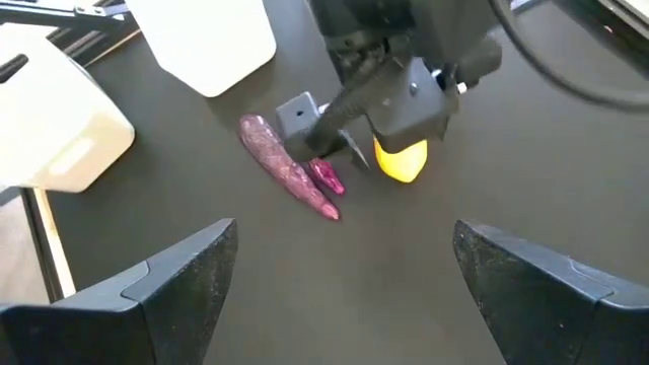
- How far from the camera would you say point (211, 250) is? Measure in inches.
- Maybe 3.4 inches.
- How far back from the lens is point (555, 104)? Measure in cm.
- Close to 36.2 centimeters.
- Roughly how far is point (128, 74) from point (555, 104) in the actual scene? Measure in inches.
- Just about 22.5 inches.
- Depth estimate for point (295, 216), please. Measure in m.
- Close to 0.385 meters.
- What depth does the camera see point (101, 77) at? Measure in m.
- 0.502 meters, roughly.
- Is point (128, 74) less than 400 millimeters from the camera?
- no
